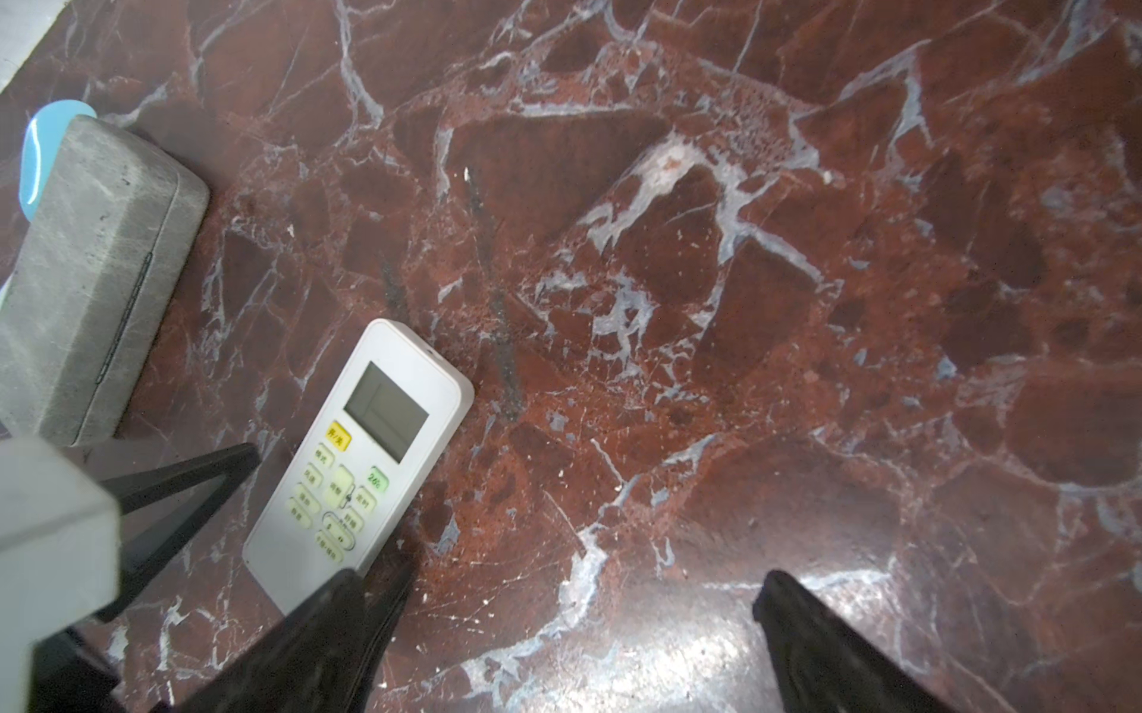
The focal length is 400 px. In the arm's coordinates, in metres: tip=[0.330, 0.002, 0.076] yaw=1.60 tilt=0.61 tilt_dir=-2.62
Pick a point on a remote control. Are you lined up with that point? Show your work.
Remote control: at (364, 456)
Going straight down, the gripper lands at: (605, 505)
Offset right in the picture ≈ -0.103 m
Offset up in the picture ≈ 0.016 m
Picture right, in the arm's axes = (cos(yaw), sin(yaw)) = (cos(1.60), sin(1.60)) = (-0.029, 1.000)
Picture up, in the arm's axes = (-sin(yaw), cos(yaw)) = (-1.000, -0.029)
Move = offset right * picture right + offset up * picture up = -0.103 * (-0.029, 1.000) + 0.016 * (-1.000, -0.029) = (-0.013, -0.103) m
New position = tip + move = (0.330, 0.002) + (-0.013, -0.103) = (0.317, -0.101) m
Length of the move = sqrt((-0.013)^2 + (-0.103)^2) = 0.104 m
Lined up (within 0.02 m)? 0.104 >= 0.02, so no
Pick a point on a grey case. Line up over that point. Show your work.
Grey case: at (93, 278)
Going straight down, the gripper lands at: (605, 505)
Offset right in the picture ≈ -0.249 m
Offset up in the picture ≈ 0.096 m
Picture right, in the arm's axes = (cos(yaw), sin(yaw)) = (cos(1.60), sin(1.60)) = (-0.029, 1.000)
Picture up, in the arm's axes = (-sin(yaw), cos(yaw)) = (-1.000, -0.029)
Move = offset right * picture right + offset up * picture up = -0.249 * (-0.029, 1.000) + 0.096 * (-1.000, -0.029) = (-0.089, -0.252) m
New position = tip + move = (0.330, 0.002) + (-0.089, -0.252) = (0.241, -0.250) m
Length of the move = sqrt((-0.089)^2 + (-0.252)^2) = 0.267 m
Lined up to begin with (within 0.02 m)? 0.267 >= 0.02, so no
